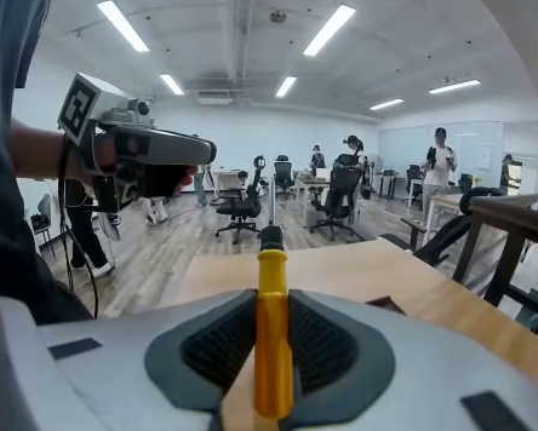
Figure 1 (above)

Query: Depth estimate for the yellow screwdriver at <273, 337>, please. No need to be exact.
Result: roughly 10 centimetres
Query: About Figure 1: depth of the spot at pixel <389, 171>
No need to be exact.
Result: roughly 501 centimetres
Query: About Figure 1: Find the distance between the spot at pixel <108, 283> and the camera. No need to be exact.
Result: roughly 144 centimetres
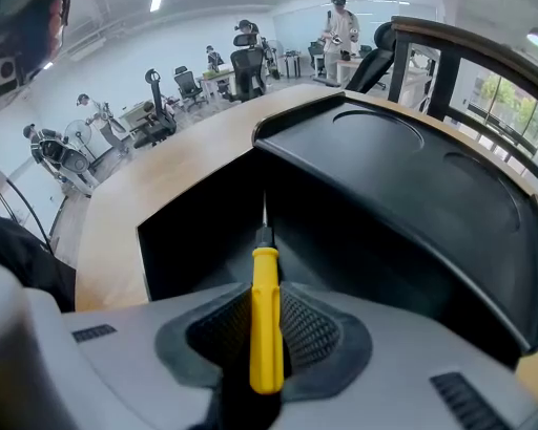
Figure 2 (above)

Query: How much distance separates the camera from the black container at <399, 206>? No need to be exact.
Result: roughly 7 centimetres
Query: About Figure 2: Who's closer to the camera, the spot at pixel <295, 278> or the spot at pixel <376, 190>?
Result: the spot at pixel <376, 190>
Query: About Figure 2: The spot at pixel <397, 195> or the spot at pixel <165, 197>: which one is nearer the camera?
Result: the spot at pixel <397, 195>
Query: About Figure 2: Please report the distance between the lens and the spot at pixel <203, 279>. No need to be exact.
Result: roughly 13 centimetres
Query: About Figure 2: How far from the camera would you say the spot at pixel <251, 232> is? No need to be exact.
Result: roughly 15 centimetres
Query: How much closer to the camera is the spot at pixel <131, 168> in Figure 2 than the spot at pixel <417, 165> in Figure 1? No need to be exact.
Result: 399 centimetres
